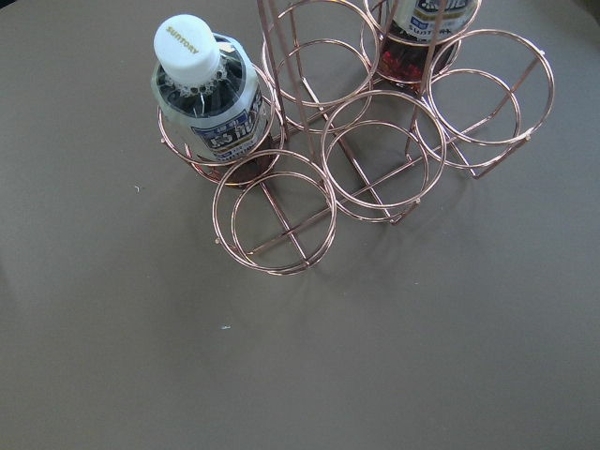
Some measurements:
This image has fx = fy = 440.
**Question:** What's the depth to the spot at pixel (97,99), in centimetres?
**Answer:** 45.0cm

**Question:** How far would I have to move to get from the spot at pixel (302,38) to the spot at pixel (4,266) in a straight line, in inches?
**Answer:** 14.8in

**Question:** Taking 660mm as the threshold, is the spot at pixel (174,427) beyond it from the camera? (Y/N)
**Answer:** N

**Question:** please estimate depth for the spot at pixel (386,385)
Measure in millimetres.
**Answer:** 389mm

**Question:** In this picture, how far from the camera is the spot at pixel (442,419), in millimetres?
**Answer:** 382mm

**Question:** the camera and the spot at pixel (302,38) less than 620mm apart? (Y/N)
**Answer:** Y

